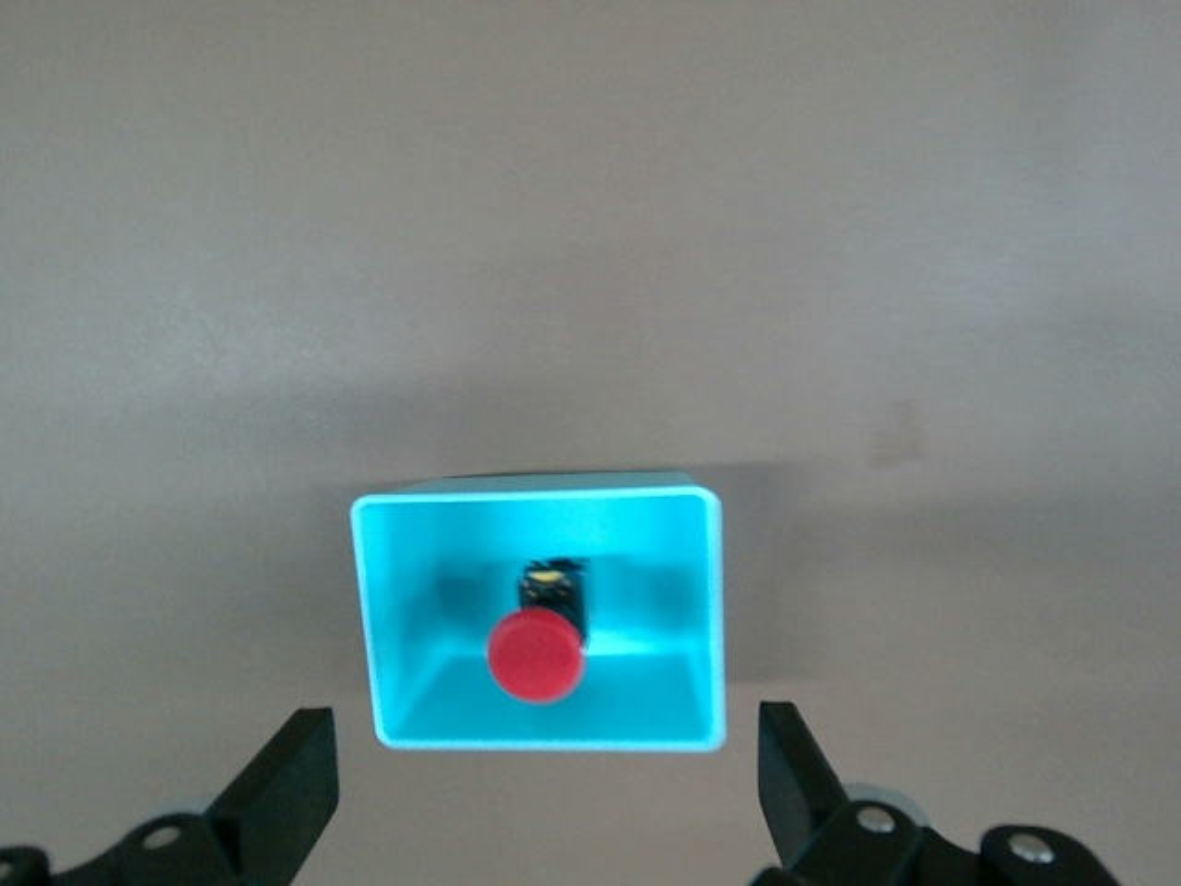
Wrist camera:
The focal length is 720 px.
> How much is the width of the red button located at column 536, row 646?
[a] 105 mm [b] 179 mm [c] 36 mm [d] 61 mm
c
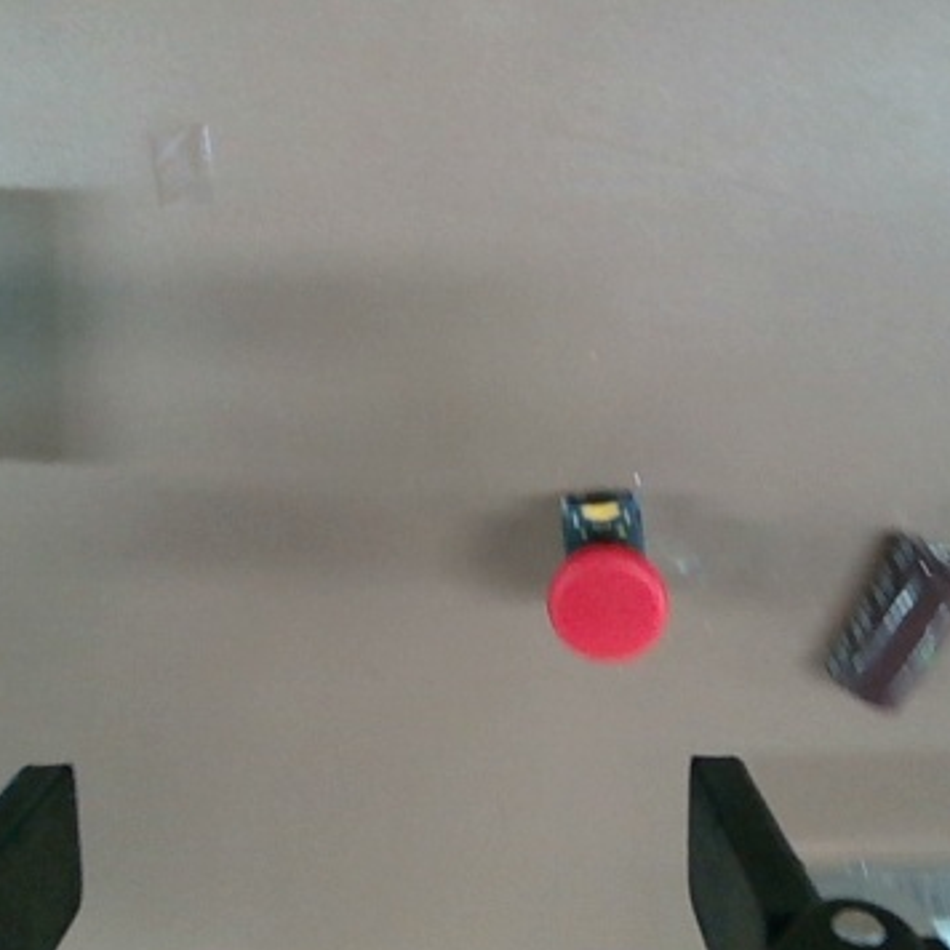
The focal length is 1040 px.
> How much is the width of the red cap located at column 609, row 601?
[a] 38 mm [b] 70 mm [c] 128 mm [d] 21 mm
a
